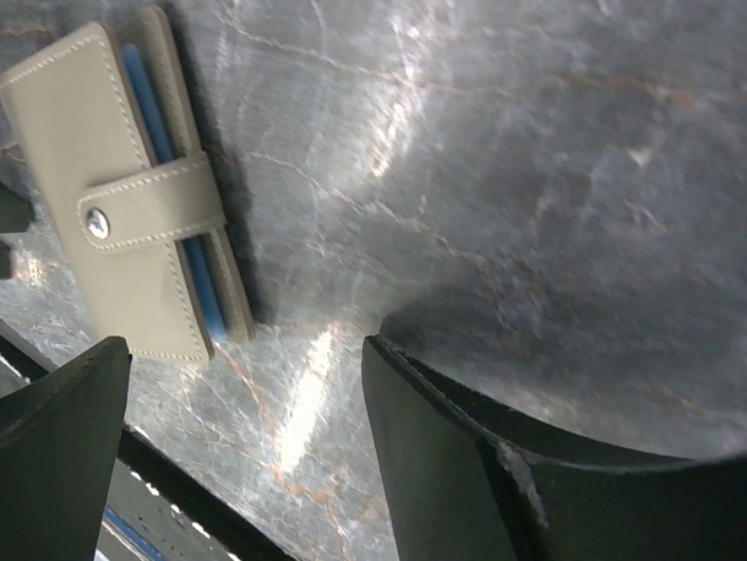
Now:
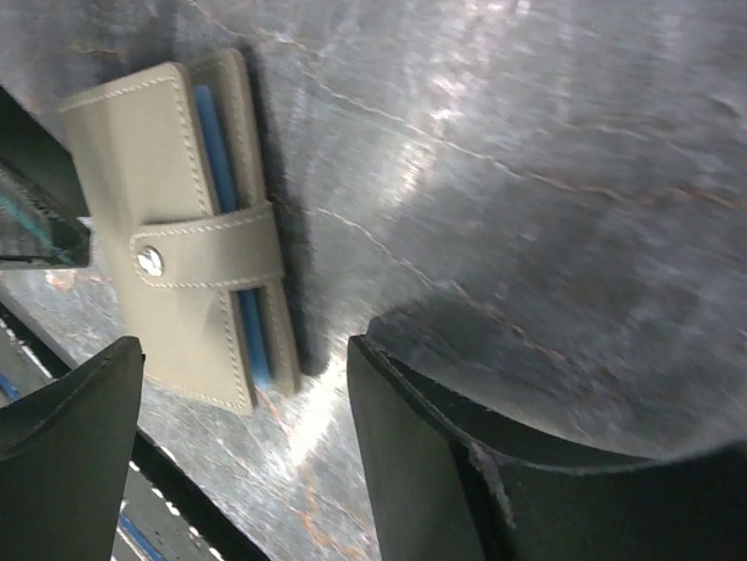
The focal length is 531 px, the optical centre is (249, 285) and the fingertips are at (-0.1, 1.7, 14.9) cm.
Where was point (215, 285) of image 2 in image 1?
[160, 236]
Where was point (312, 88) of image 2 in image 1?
[232, 35]
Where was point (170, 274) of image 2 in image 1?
[117, 233]
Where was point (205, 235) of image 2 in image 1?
[145, 188]
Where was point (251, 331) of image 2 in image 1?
[201, 281]
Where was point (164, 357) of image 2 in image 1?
[123, 322]
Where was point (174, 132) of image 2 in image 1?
[106, 90]
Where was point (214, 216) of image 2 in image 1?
[152, 168]
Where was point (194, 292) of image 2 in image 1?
[141, 247]
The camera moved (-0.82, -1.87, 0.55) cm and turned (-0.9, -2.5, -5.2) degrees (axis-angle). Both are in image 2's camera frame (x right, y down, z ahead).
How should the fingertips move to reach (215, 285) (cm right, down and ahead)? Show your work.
In image 1: (160, 236)
Lens distortion: small
Corrected for the turn = (160, 236) rotated by (0.9, 2.5, 5.2) degrees = (189, 221)
Disparity in y = 221 - 285 = -64 px
Pixels from centre = 221 - 285 = -64 px
Depth = (focal length · move down - pixels from centre · move ahead) / disparity = (531 · (-1.87) - (-64) · 0.55) / (-64) = (-992.97 - (-35.2)) / (-64) = -957.77 / (-64) = 15.0 cm
Right of the camera = (x - centre x) · depth / focal length = (215 - 249) · 15.0 / 531 = -1.0 cm
Down from the camera = (y - centre y) · depth / focal length = (285 - 285) · 15.0 / 531 = 0.0 cm
Offset = (right, down, depth) - fingertips = (-1.0, 0.0, 15.0) - (-0.1, 1.7, 14.9) = (-0.9, -1.7, 0.1) cm
Would the fingertips close on that exact spot? maybe
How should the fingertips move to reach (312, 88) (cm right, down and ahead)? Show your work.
In image 1: (232, 35)
Lens distortion: small
Corrected for the turn = (232, 35) rotated by (0.9, 2.5, 5.2) degrees = (278, 25)
Disparity in y = 25 - 88 = -63 px
Pixels from centre = 25 - 285 = -260 px
Depth = (focal length · move down - pixels from centre · move ahead) / disparity = (531 · (-1.87) - (-260) · 0.55) / (-63) = (-992.97 - (-143)) / (-63) = -849.97 / (-63) = 13.5 cm
Right of the camera = (x - centre x) · depth / focal length = (312 - 249) · 13.5 / 531 = 1.6 cm
Down from the camera = (y - centre y) · depth / focal length = (88 - 285) · 13.5 / 531 = -5.0 cm
Offset = (right, down, depth) - fingertips = (1.6, -5.0, 13.5) - (-0.1, 1.7, 14.9) = (1.7, -6.7, -1.4) cm
Would the fingertips close on that exact spot? no
